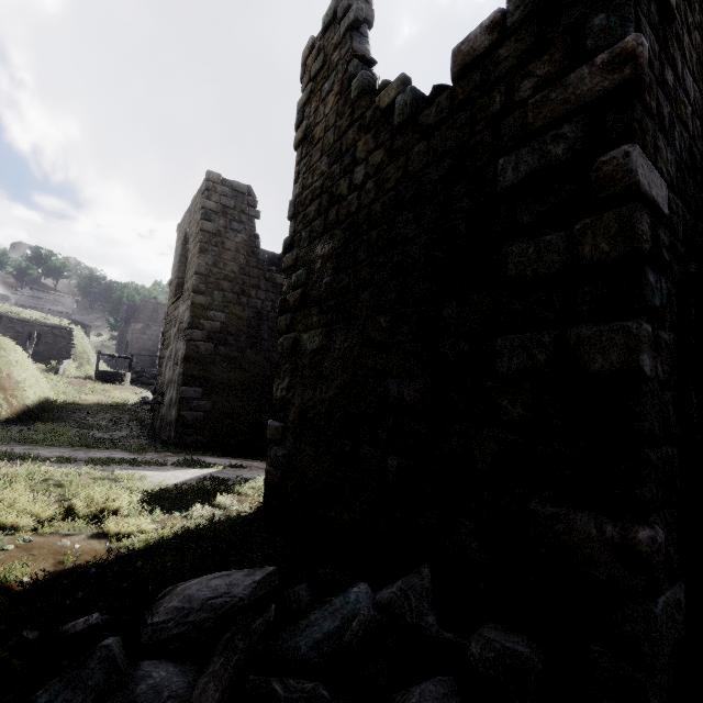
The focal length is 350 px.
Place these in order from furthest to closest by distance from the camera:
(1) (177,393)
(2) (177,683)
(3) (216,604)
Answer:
(1) (177,393)
(3) (216,604)
(2) (177,683)

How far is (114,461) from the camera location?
799cm

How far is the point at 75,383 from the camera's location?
20375 mm

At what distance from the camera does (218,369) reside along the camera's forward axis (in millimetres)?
13250

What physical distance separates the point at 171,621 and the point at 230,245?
13.1 meters

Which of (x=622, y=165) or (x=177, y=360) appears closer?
(x=622, y=165)

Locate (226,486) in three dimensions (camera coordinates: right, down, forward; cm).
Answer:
(-279, 301, 786)

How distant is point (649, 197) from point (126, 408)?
21.9m

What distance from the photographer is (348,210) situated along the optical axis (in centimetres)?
552

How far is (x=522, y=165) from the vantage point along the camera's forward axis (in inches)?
120

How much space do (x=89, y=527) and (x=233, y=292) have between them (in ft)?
33.9

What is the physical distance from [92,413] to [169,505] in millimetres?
13621

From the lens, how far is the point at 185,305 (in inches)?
537

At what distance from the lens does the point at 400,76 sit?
15.6 ft

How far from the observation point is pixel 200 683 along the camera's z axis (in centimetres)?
222

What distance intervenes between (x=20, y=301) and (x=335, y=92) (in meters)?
49.7

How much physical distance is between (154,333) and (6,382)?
30.0 metres

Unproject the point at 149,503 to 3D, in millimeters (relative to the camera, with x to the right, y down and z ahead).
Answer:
(-3456, 2609, 6027)

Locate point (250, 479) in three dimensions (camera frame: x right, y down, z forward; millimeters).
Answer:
(-2460, 3132, 8602)

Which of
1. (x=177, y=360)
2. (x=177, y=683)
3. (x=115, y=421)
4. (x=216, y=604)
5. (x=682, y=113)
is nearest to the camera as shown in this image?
(x=177, y=683)

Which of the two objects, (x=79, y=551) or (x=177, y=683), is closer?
(x=177, y=683)

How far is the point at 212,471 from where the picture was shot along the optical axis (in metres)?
8.71

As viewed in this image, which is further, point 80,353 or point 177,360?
point 80,353
